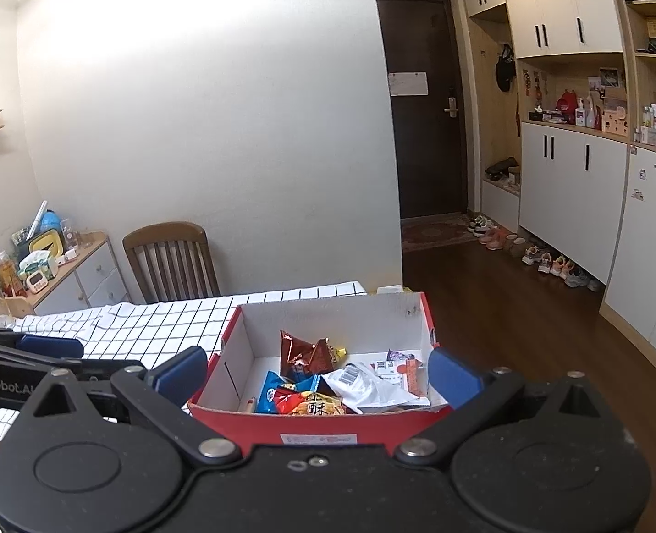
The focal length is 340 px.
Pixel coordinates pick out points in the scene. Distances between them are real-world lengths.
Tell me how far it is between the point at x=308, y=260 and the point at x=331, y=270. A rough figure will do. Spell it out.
Eleven centimetres
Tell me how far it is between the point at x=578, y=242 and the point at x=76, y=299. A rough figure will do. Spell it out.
Two hundred fifty-five centimetres
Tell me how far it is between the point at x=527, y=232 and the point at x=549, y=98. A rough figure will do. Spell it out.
One hundred five centimetres
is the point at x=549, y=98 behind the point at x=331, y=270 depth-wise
Yes
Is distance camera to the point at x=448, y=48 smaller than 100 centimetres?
No
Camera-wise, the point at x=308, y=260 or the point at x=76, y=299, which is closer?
The point at x=76, y=299
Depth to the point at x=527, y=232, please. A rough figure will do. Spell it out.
Two hundred twenty-nine centimetres
